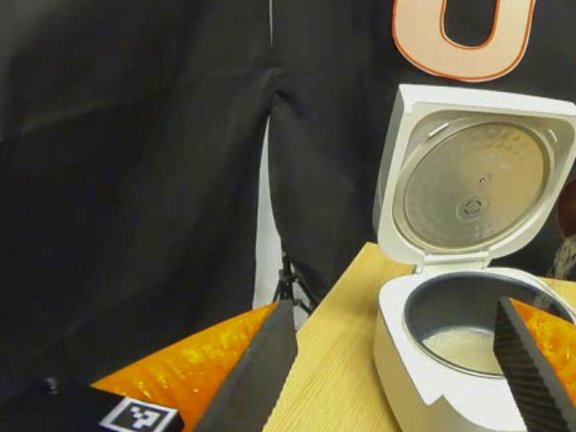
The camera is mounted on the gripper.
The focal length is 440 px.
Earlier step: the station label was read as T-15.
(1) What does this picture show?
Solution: A white rice cooker with its lid open sits on a wooden table in front of black curtains, with the gripper's orange and black fingers at the bottom of the view.
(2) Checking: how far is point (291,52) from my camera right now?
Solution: Around 886 mm.
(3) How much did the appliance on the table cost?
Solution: I can't tell its price from the photo.
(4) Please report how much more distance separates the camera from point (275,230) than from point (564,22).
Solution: Around 624 mm.
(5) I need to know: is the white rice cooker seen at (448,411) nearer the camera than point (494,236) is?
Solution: Yes.
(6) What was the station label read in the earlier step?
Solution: T-15
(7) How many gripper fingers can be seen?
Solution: Two
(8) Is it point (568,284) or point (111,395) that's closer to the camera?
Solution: Point (111,395).
